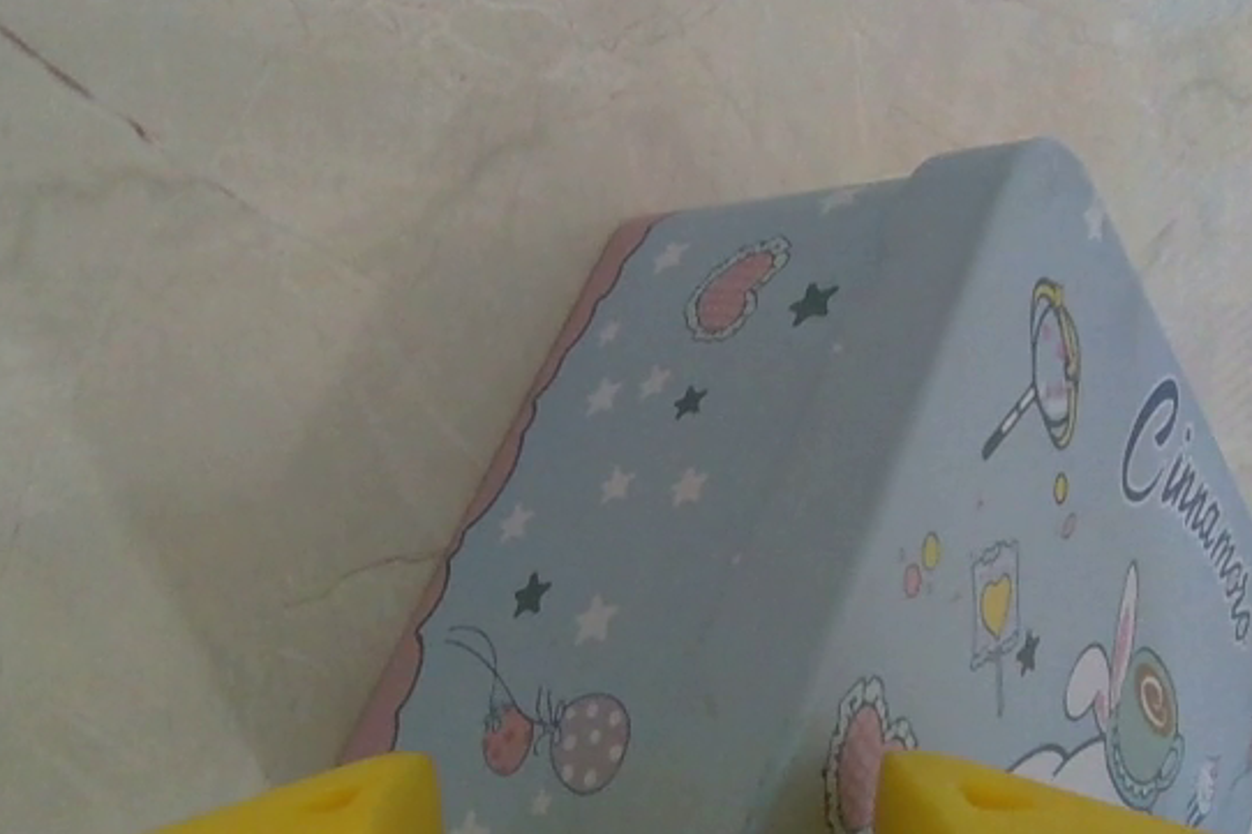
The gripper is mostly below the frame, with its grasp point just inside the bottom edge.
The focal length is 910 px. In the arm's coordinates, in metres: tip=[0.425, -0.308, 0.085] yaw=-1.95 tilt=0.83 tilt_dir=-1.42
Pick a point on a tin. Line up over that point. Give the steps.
Tin: at (848, 481)
Where the gripper would land: (657, 801)
Gap right in the picture ≈ 0.021 m
Gap up in the picture ≈ 0.032 m
Picture right, in the arm's axes = (cos(yaw), sin(yaw)) = (cos(-1.95), sin(-1.95)) = (-0.370, -0.929)
Picture up, in the arm's axes = (-sin(yaw), cos(yaw)) = (0.929, -0.370)
Move = gap right × picture right + gap up × picture up = 0.021 × (-0.370, -0.929) + 0.032 × (0.929, -0.370) = (0.022, -0.031) m
Goal = tip + move = (0.425, -0.308) + (0.022, -0.031) = (0.447, -0.339) m
Length of the move = √(0.022² + (-0.031)²) = 0.038 m
Lined up to begin with (within 0.02 m)? 0.038 ≥ 0.02, so no
